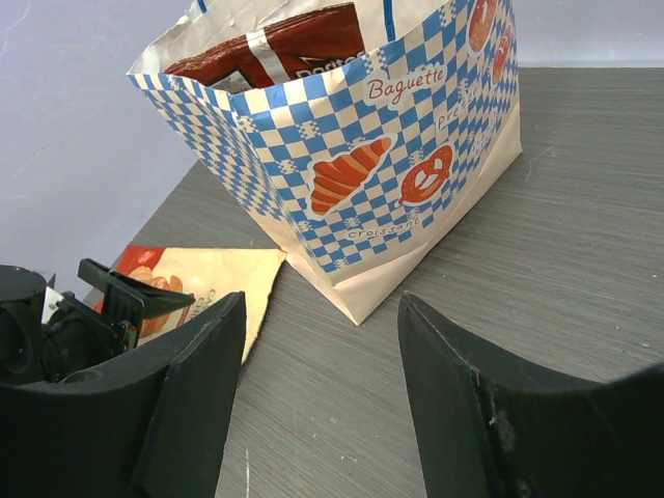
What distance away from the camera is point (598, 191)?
15.79 inches

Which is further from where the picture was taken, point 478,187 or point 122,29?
point 122,29

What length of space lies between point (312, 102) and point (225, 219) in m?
0.422

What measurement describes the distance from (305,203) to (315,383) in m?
0.206

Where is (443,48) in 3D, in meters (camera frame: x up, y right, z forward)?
(0.118, 0.067, 0.232)

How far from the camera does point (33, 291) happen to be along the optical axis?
1.028 ft

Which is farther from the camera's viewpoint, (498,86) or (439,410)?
(498,86)

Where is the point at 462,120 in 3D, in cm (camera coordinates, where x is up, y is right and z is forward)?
(9.7, 9.9, 29.5)

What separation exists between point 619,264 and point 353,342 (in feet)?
0.834

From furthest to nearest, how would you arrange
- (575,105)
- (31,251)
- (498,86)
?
(31,251) → (575,105) → (498,86)

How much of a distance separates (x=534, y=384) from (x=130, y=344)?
408mm

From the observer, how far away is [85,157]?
0.647 meters

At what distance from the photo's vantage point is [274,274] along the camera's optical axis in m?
0.507

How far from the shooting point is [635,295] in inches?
13.33

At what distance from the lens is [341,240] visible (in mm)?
333

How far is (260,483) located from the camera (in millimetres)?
380

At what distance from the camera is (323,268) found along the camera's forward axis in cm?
35.8

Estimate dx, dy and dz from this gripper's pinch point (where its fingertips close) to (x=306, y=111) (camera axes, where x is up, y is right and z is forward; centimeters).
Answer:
(9.7, -0.9, 7.6)

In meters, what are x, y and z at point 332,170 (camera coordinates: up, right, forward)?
(0.054, 0.004, 0.266)

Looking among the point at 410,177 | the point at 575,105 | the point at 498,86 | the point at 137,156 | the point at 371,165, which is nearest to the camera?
the point at 371,165

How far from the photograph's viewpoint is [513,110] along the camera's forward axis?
399 mm

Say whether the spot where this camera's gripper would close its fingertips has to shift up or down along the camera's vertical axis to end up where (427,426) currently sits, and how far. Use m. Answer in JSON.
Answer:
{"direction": "down", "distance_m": 0.028}

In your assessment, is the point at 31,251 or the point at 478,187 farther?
the point at 31,251

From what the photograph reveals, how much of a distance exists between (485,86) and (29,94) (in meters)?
0.612

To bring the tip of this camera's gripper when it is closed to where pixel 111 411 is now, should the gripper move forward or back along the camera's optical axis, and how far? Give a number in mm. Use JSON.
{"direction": "back", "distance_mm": 91}

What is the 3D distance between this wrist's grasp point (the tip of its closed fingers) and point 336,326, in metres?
0.296

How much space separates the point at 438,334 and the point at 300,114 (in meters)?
0.165
